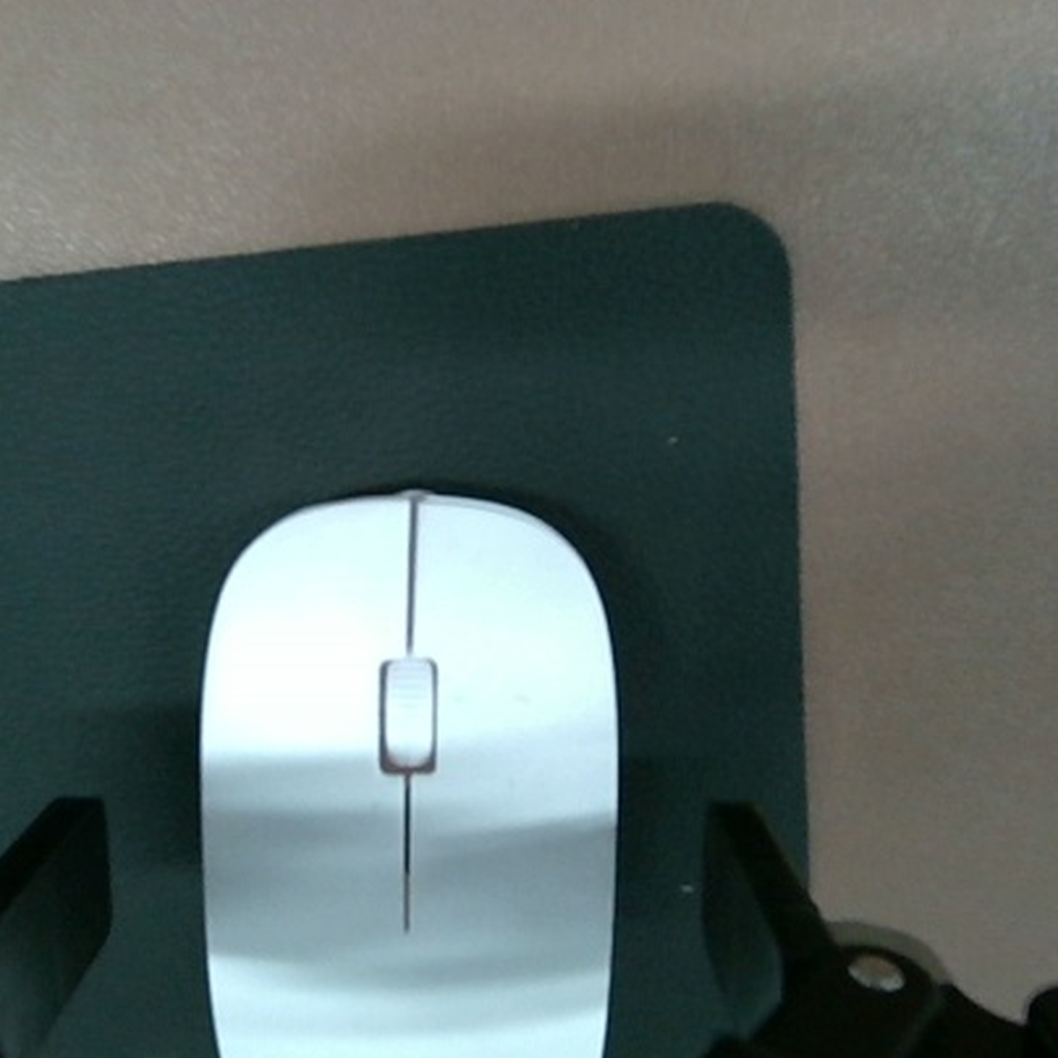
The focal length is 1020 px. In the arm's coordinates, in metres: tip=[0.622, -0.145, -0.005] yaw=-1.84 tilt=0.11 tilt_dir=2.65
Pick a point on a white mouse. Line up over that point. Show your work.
White mouse: pixel (412, 807)
Where the gripper would land: (405, 858)
Error right in the image ≈ 0.004 m
Error up in the image ≈ 0.023 m
Image right, in the arm's axes = (cos(yaw), sin(yaw)) = (cos(-1.84), sin(-1.84)) = (-0.266, -0.964)
Image up, in the arm's axes = (-sin(yaw), cos(yaw)) = (0.964, -0.266)
Move = error right * image right + error up * image up = 0.004 * (-0.266, -0.964) + 0.023 * (0.964, -0.266) = (0.021, -0.010) m
Goal = tip + move = (0.622, -0.145) + (0.021, -0.010) = (0.643, -0.155) m
Distance to move = sqrt(0.021^2 + (-0.010)^2) = 0.023 m
Lined up to begin with (within 0.02 m)? 0.023 >= 0.02, so no
